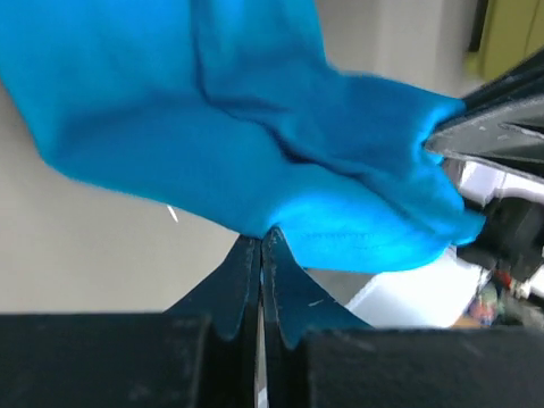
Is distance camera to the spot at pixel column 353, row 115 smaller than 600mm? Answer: yes
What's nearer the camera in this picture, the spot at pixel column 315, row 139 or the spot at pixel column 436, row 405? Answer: the spot at pixel column 436, row 405
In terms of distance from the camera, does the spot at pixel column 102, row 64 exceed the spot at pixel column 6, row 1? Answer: yes
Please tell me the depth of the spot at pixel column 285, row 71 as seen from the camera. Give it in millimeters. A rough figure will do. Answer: 247mm
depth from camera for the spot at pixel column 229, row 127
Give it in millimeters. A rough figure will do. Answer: 205mm
